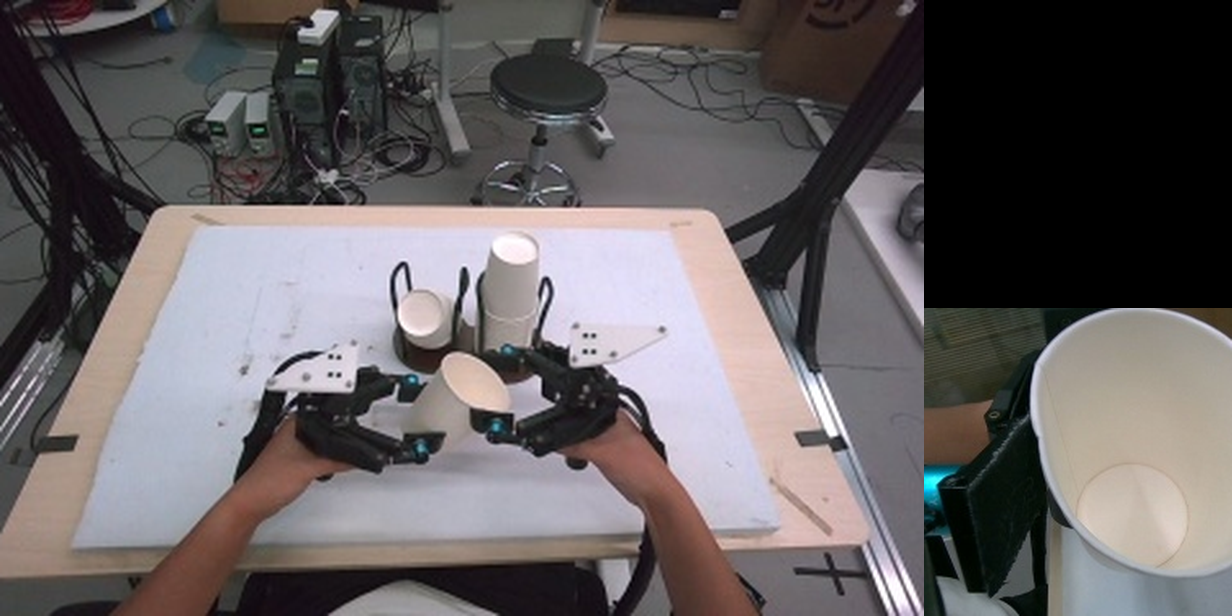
hey which is further back, the spot at pixel (978, 531) or the spot at pixel (958, 344)
=> Between the spot at pixel (978, 531) and the spot at pixel (958, 344), the greater distance from the camera belongs to the spot at pixel (958, 344).
From this vantage point, how far off is the spot at pixel (1199, 587)?
=> The z-distance from the camera to the spot at pixel (1199, 587) is 24.8 centimeters.
For this image, determine the depth of the spot at pixel (1079, 376).
=> The spot at pixel (1079, 376) lies at roughly 10.8 centimeters from the camera.
What distance separates the spot at pixel (929, 429) from the camera?
=> The distance between the lens and the spot at pixel (929, 429) is 38.5 centimeters.
Find out if the spot at pixel (961, 371) is farther than 100 centimeters from the camera
=> Yep
For the log: distance between the spot at pixel (1199, 587) and the spot at pixel (965, 325)?
=> The actual distance between the spot at pixel (1199, 587) and the spot at pixel (965, 325) is close to 178.2 centimeters.
